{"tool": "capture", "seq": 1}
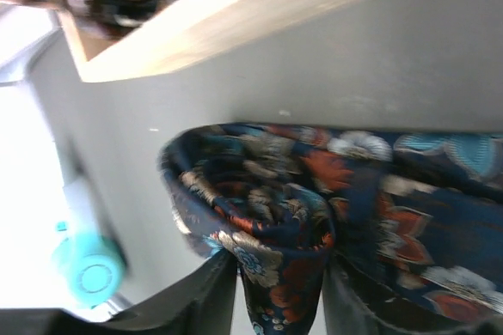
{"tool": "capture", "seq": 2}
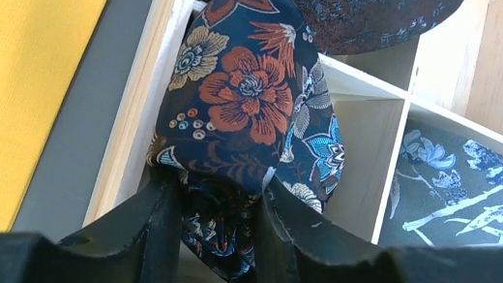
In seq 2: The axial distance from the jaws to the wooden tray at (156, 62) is 1.3 cm.
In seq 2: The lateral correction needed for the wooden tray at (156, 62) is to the left.
